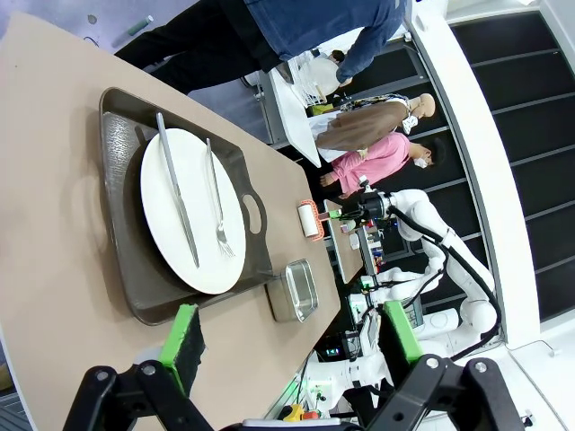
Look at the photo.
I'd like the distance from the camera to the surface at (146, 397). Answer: 8.4 cm, roughly.
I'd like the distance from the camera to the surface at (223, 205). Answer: 55.6 cm, roughly.
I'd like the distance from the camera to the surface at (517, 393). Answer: 256.3 cm, roughly.
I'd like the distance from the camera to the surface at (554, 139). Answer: 350.6 cm, roughly.
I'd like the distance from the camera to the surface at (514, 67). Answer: 372.1 cm, roughly.
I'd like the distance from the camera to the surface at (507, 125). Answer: 382.3 cm, roughly.
